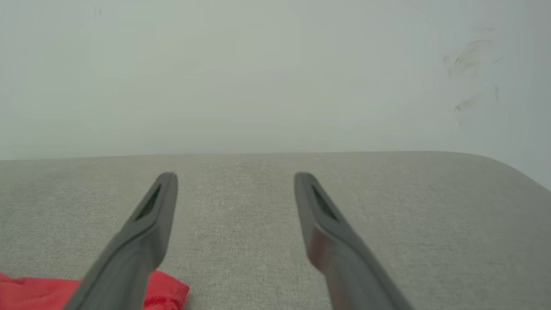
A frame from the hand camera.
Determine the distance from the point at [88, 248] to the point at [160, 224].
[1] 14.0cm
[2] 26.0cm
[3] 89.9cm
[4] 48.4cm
2
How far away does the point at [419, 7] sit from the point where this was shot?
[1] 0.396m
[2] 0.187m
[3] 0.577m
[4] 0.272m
3
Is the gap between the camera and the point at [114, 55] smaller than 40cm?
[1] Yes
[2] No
2
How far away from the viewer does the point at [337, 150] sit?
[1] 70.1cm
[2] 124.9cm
1
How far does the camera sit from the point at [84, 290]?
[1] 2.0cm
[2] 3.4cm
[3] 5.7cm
3
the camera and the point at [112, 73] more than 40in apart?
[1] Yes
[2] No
2
